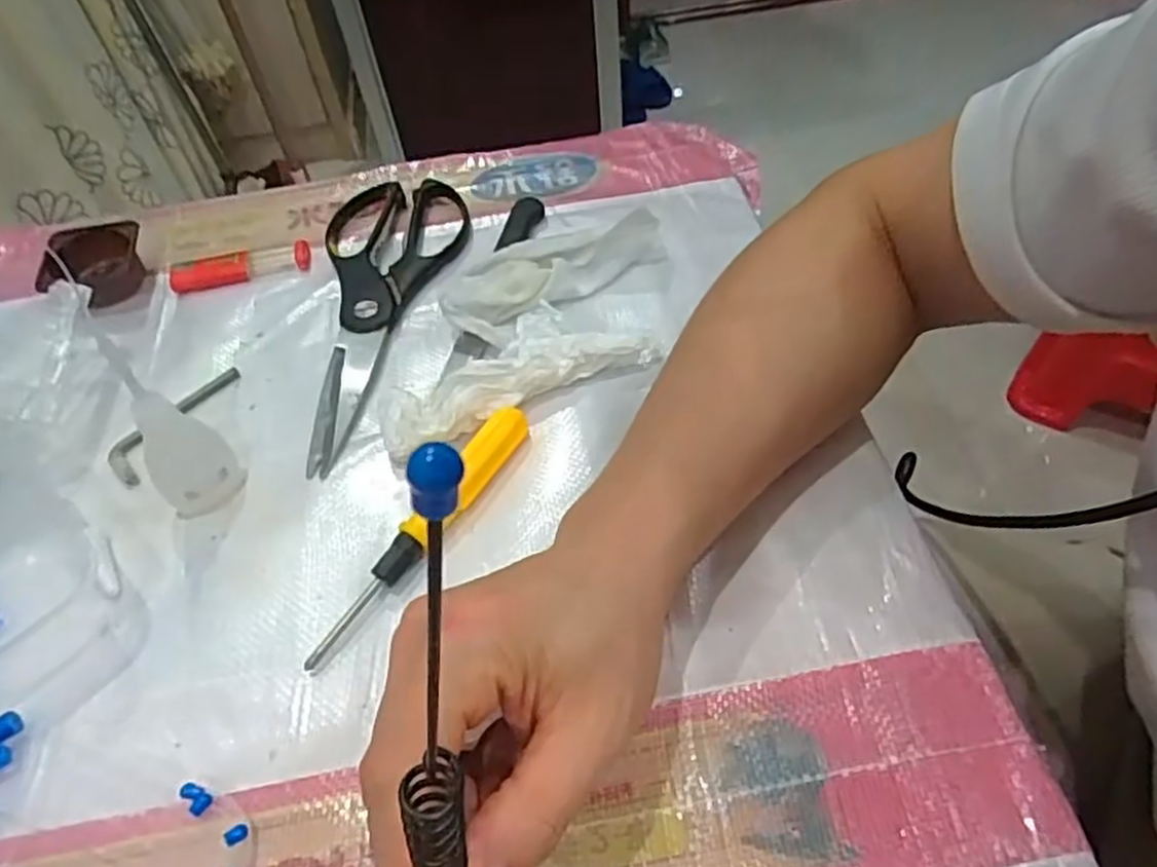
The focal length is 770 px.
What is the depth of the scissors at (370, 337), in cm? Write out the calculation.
Edge pixels: (467, 208), (306, 476)
Physical span across the view ≈ 17.6 cm
Apparent span = sqrt((467 - 306)^2 + (476 - 208)^2) = 313 px
Depth = focal length * physical span / apparent span = 770 * 17.6 / 313 = 43.3 cm
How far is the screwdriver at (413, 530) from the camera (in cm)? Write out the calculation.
Edge pixels: (521, 410), (308, 673)
Physical span across the view ≈ 15.1 cm
Apparent span = sqrt((521 - 308)^2 + (673 - 410)^2) = 338 px
Depth = focal length * physical span / apparent span = 770 * 15.1 / 338 = 34.4 cm
